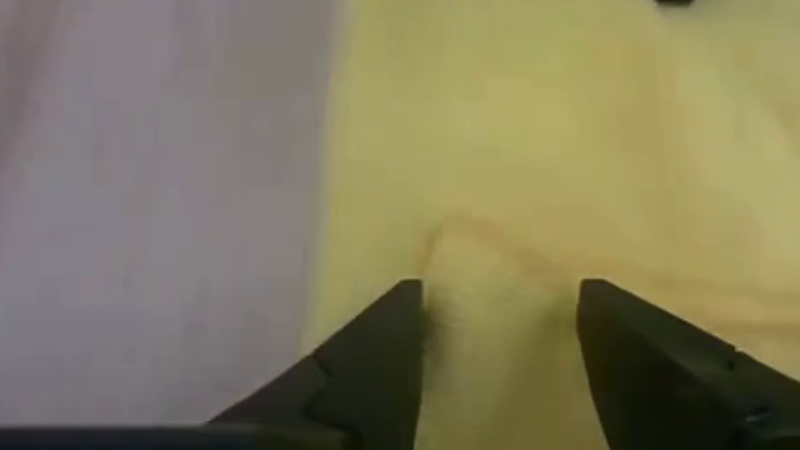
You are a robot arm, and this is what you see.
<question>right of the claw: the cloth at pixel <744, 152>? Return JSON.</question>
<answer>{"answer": true}</answer>
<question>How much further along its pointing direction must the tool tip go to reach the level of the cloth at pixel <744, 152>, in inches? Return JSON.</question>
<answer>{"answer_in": 1.6}</answer>
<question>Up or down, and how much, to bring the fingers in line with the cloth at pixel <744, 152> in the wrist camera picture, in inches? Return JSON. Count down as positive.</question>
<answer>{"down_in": -0.7}</answer>
